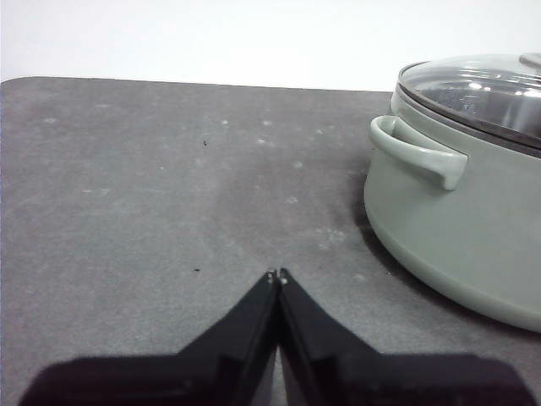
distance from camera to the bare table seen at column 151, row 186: 41.0 centimetres
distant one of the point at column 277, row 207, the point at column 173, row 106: the point at column 173, row 106
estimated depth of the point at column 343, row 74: 79.4 centimetres
